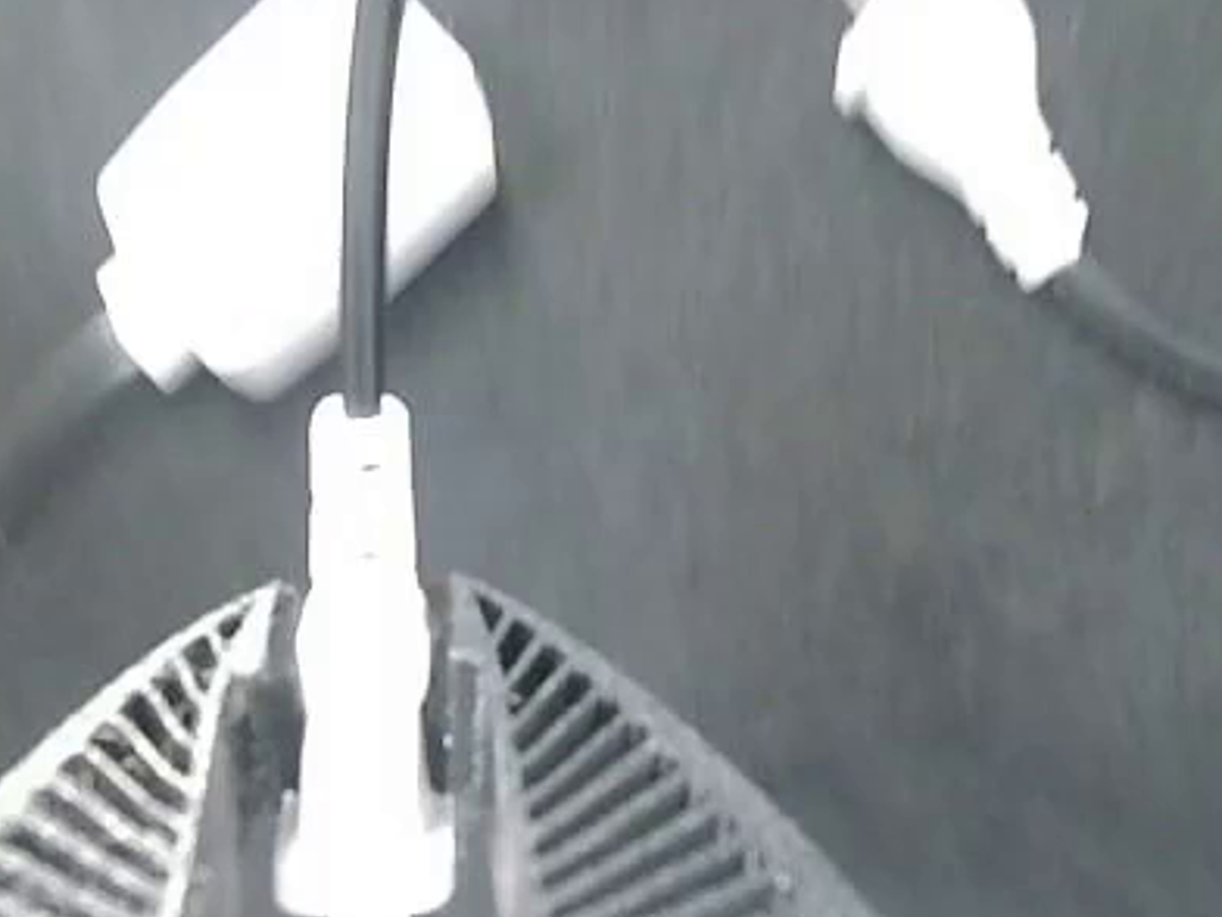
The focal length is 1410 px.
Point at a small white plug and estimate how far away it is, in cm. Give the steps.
Position in the image: (933, 60)
Edges: (842, 113), (1035, 63)
Size in pixels = sqrt((1035 - 842)**2 + (113 - 63)**2) = 199 px
Real size ~ 2.8 cm
Distance from the camera = focal length * real size / size in pixels = 1410 * 2.8 / 199 = 19.8 cm
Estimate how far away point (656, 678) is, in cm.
18.9
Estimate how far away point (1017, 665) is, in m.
0.182
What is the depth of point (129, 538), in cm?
20.8
